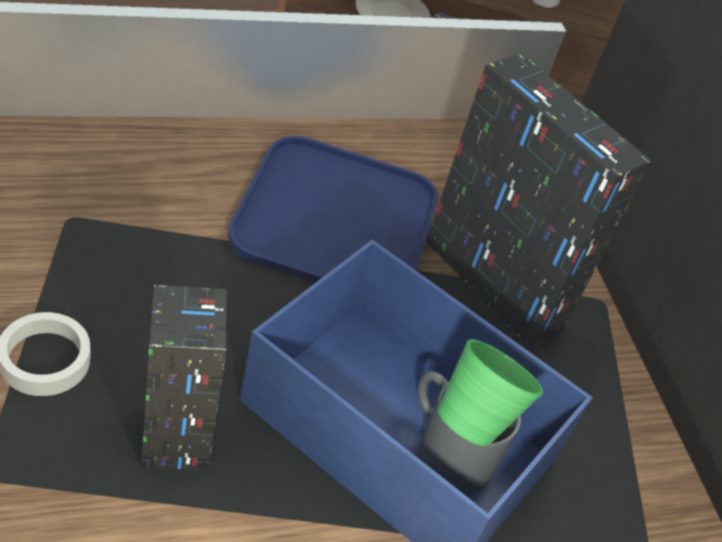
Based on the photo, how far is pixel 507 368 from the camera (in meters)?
1.06

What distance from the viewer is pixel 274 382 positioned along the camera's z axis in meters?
1.07

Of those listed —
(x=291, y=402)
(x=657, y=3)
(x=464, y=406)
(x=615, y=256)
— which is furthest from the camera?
(x=615, y=256)

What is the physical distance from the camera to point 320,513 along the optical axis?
105.5cm

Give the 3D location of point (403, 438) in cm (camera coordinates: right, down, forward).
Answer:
(4.7, 18.5, 113.4)

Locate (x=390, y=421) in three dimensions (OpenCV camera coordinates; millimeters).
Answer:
(33, 168, 1146)

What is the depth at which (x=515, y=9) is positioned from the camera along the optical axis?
7.172ft

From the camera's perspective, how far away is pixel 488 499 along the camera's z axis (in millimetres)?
1101

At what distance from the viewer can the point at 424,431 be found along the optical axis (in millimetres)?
1109

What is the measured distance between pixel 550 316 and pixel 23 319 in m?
0.60

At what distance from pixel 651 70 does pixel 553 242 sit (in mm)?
395

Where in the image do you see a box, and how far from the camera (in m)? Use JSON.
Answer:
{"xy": [532, 197], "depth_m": 1.166}

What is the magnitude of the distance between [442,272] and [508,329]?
0.378ft

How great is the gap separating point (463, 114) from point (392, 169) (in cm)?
18.8

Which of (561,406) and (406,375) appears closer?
(561,406)

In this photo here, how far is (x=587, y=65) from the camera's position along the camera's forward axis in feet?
7.80

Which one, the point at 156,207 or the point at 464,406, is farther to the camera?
the point at 156,207

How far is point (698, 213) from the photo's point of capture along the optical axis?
1.32 m
